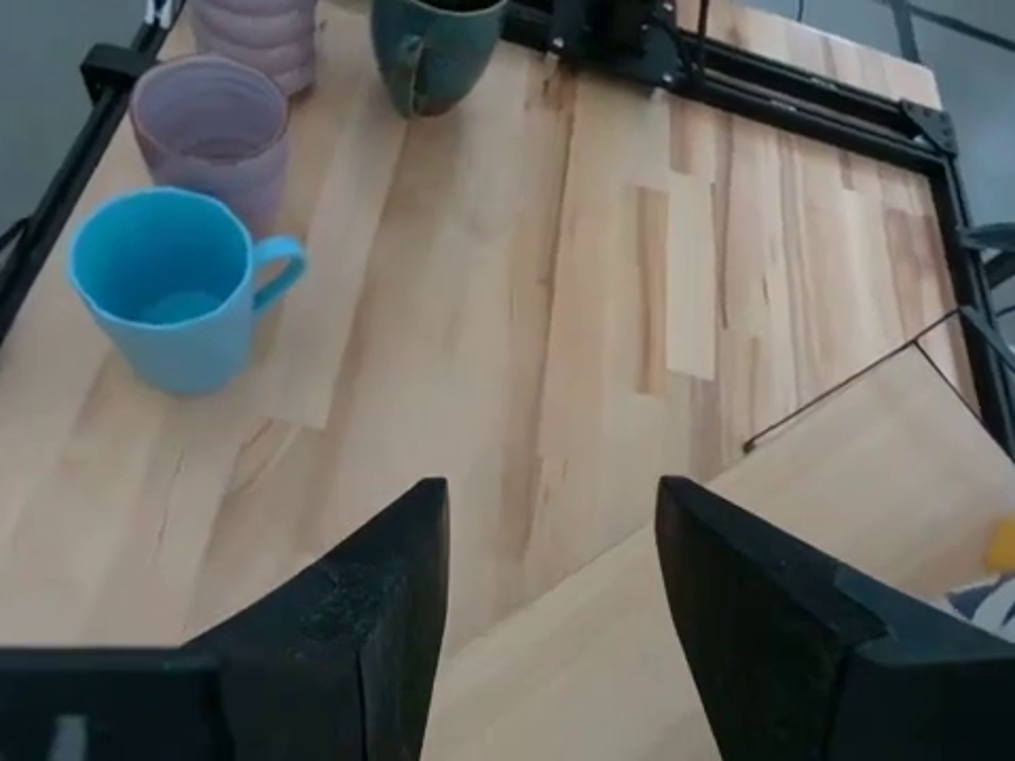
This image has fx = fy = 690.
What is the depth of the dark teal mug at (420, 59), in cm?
50.8
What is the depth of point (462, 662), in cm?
25.5
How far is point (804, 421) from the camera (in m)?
0.35
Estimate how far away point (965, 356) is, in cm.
60.7
